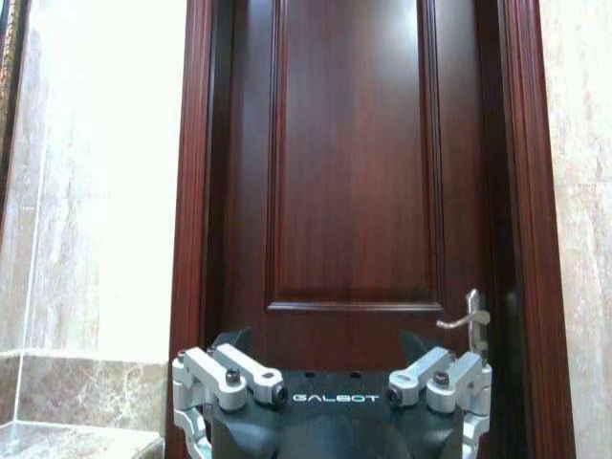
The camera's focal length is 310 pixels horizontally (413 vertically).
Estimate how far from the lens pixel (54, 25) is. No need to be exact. 88 cm
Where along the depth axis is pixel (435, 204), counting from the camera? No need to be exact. 78 cm
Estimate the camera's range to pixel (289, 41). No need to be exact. 90 cm
